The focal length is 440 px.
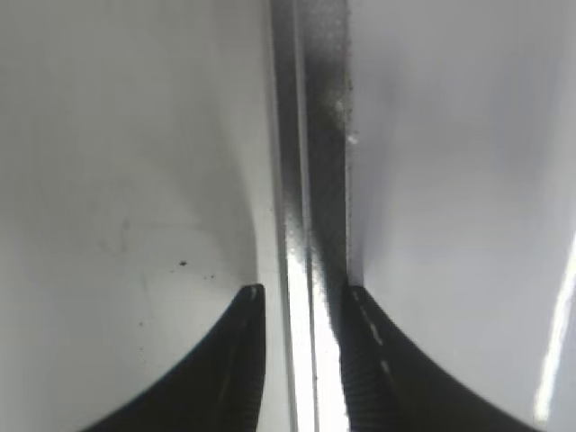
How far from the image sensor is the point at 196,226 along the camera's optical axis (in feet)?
0.381

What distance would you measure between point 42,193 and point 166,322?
0.158ft

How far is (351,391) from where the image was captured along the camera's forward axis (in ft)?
0.337

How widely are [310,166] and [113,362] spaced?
83mm

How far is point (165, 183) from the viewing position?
0.111 m

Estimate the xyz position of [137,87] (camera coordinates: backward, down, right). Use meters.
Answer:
(-0.102, -0.026, -0.035)

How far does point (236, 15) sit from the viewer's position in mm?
98

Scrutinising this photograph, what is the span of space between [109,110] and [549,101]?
104 mm

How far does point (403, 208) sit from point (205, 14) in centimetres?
6.7

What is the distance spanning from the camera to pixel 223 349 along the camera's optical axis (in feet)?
0.278

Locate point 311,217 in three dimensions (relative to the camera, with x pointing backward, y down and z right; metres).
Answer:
(-0.116, 0.004, 0.006)

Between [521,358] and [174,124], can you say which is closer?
[174,124]

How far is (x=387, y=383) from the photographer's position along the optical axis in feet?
0.240

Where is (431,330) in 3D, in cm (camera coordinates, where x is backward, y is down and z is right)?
(-13.2, 3.8, 4.2)

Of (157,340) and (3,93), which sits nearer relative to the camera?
(3,93)

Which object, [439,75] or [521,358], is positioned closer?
[439,75]

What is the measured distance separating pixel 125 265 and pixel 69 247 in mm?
15

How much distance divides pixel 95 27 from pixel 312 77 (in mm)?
49

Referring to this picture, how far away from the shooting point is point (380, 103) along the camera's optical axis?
10.6 cm

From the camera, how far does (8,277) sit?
0.120 metres

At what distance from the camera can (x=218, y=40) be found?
9.9cm
